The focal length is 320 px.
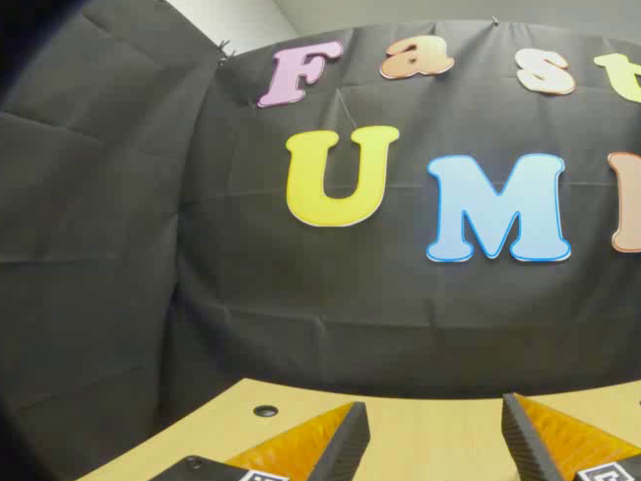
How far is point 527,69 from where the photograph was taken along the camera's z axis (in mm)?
786

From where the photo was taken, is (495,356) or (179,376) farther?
(179,376)

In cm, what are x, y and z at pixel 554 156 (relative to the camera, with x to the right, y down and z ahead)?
(67.9, -31.9, 73.5)

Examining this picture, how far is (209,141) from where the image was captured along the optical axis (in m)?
1.191

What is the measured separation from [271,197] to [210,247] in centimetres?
30.4

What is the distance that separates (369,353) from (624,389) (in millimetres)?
773

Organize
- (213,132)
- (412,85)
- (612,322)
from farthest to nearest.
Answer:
(213,132)
(412,85)
(612,322)

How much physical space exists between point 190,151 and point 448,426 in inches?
54.55

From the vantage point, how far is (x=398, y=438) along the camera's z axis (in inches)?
20.42

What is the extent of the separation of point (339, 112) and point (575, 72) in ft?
2.915

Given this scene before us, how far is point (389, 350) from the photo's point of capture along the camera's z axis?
85.3cm

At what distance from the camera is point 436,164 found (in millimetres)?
860

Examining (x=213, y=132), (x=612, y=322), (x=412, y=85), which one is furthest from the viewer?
(x=213, y=132)

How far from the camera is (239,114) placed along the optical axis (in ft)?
3.811

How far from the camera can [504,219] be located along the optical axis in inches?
30.39

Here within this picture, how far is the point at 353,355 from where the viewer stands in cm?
88.7

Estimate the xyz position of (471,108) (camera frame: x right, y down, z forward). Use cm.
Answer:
(44.1, -49.8, 85.4)

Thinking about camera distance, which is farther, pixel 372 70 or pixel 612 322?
pixel 372 70

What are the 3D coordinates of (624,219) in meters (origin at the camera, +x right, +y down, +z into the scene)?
(0.888, -0.102, 0.618)

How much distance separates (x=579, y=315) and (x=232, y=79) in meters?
1.689

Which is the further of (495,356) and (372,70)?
(372,70)

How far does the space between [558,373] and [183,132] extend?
170.8 centimetres

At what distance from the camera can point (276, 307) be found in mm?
989
